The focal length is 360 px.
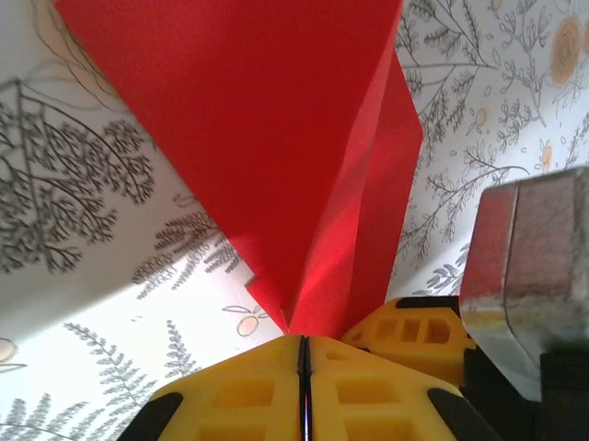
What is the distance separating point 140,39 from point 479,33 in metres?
0.159

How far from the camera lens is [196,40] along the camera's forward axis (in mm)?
98

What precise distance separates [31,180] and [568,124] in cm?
31.4

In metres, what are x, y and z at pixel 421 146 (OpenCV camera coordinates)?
(0.058, -0.035, 0.168)

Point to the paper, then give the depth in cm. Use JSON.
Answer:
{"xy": [276, 137], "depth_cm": 11.6}

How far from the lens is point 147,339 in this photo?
11.4 centimetres

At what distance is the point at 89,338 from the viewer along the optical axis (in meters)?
0.104

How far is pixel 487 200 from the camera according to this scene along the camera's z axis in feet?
0.279

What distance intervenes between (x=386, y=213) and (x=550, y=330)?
4.01 inches

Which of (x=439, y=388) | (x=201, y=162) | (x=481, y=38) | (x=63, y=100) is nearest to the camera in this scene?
(x=439, y=388)

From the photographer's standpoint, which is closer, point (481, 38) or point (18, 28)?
point (18, 28)

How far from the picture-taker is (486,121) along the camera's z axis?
7.66 inches

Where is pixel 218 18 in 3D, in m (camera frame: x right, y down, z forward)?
(-0.022, -0.057, 0.100)

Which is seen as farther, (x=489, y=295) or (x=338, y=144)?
(x=338, y=144)

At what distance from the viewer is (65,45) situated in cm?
8.5

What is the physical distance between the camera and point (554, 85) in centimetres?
22.9

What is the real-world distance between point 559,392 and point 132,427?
7.0 centimetres

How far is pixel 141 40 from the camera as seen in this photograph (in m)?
0.091
